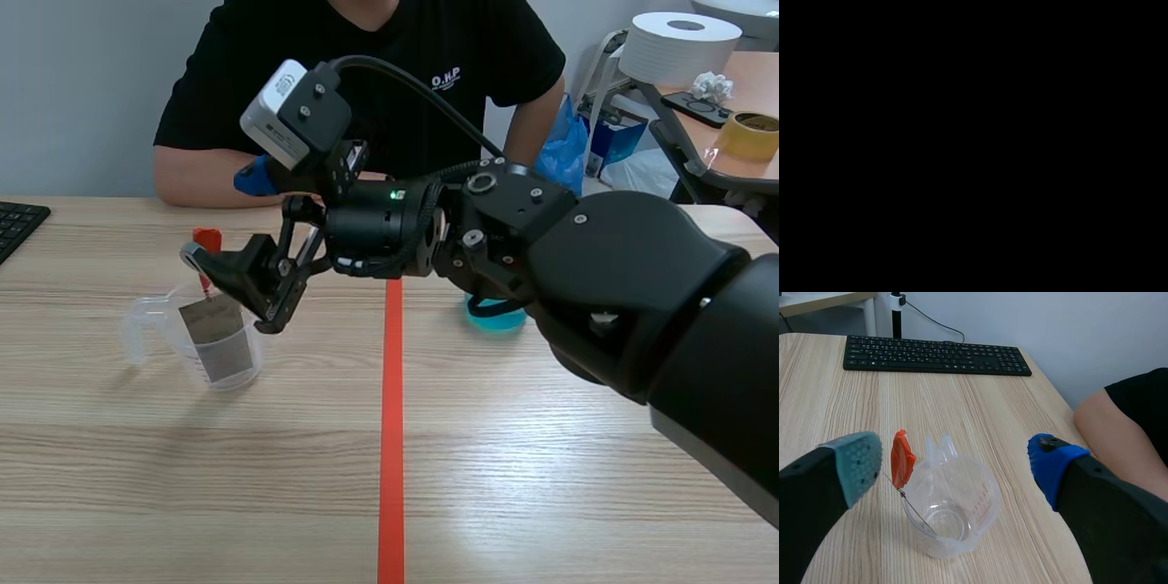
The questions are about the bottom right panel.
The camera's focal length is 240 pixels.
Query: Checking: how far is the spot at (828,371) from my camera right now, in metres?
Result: 0.449 m.
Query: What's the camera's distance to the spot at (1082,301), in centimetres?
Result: Around 54.9 cm.
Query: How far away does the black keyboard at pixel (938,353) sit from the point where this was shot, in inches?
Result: I'd estimate 21.3 in.
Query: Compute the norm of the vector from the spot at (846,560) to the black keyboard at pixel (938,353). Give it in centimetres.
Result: Somewhere around 43.8 cm.
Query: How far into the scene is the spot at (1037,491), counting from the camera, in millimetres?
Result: 351 mm from the camera.
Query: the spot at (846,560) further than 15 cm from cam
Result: Yes
